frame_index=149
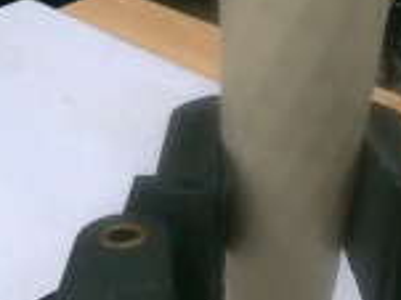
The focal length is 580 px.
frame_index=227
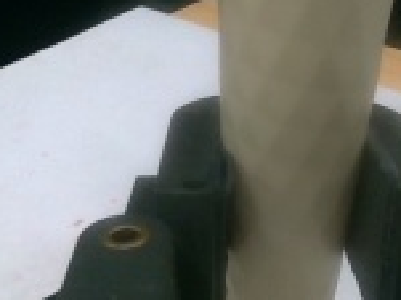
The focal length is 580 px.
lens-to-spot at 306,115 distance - 8 centimetres
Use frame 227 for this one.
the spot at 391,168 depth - 8 centimetres
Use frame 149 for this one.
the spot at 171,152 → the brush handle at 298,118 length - 2 centimetres
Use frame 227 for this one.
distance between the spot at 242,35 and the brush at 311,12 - 1 centimetre
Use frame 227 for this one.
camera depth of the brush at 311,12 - 7 centimetres
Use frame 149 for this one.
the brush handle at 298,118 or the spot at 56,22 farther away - the spot at 56,22
